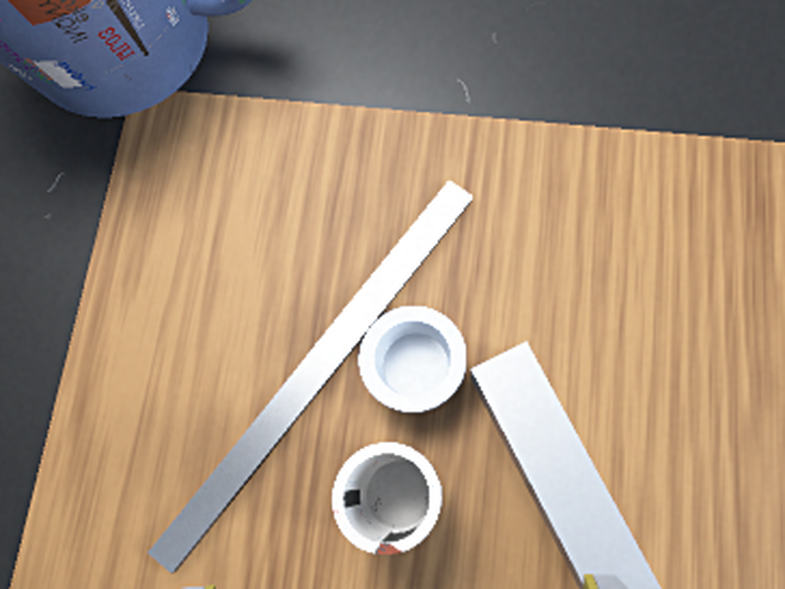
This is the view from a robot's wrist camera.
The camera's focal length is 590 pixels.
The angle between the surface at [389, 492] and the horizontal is 0°.
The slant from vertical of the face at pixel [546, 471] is 90°.
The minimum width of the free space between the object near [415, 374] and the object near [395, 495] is 0.012 m.
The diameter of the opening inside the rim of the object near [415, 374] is 0.026 m.
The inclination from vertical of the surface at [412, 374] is 90°.
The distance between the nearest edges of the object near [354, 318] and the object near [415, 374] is 0.006 m.
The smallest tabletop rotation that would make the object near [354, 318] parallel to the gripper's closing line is 52°.
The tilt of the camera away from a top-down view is 19°.
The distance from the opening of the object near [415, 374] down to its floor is 0.013 m.
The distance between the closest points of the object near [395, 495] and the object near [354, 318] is 0.031 m.
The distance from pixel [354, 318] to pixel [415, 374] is 0.031 m.
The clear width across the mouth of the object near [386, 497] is 0.025 m.
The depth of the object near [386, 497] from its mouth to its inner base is 0.036 m.
